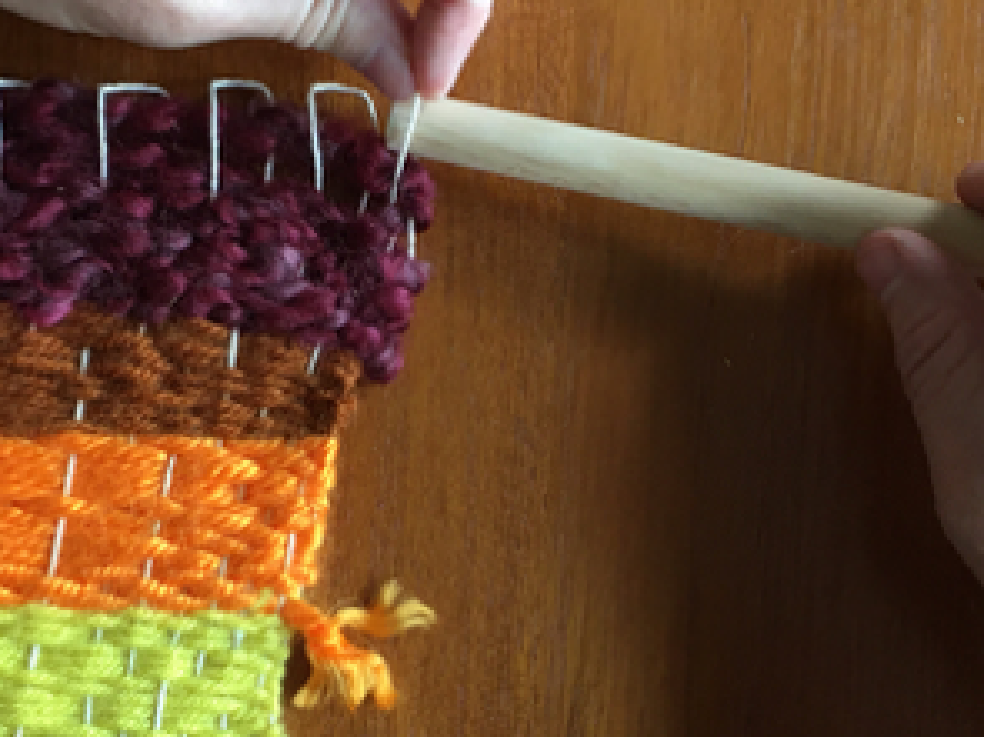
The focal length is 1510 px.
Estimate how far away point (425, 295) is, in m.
0.358
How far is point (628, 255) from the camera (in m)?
0.359
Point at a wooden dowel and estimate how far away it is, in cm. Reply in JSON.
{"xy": [728, 188], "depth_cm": 33.6}
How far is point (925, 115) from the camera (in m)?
0.366
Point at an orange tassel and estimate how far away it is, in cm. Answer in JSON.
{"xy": [348, 655], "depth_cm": 34.1}
